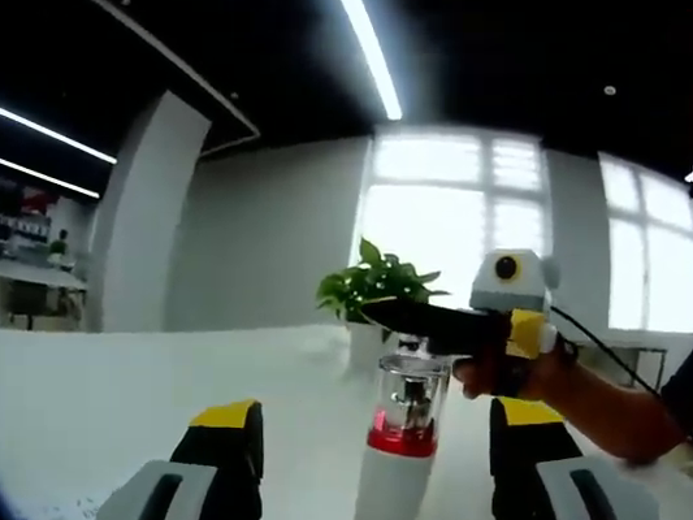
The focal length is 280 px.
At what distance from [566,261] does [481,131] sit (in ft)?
4.895

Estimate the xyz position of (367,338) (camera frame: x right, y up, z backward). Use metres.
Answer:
(0.055, -0.214, -0.727)

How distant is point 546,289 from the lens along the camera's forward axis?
0.204m

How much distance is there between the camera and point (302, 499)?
0.182m

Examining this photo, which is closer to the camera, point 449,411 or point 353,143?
point 449,411

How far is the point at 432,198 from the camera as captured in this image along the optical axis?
7.725 feet

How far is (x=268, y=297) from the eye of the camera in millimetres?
2604

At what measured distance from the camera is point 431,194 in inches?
93.17

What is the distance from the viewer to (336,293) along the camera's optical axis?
839 millimetres

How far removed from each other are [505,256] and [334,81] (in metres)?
2.619

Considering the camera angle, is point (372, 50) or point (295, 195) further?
point (295, 195)

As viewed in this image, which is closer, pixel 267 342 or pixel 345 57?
pixel 267 342

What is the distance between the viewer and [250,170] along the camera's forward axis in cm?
305.5

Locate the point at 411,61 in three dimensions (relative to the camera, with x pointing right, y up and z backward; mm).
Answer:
(510, 1735, -1891)

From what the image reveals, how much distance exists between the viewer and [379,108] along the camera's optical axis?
2.497 meters

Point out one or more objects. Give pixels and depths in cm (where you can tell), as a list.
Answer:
- white bottle (389, 495): 10.8 cm
- white table (99, 390)
- potted plant (377, 290): 77.0 cm

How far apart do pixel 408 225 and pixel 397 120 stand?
1.206 meters

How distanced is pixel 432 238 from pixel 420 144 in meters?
0.987
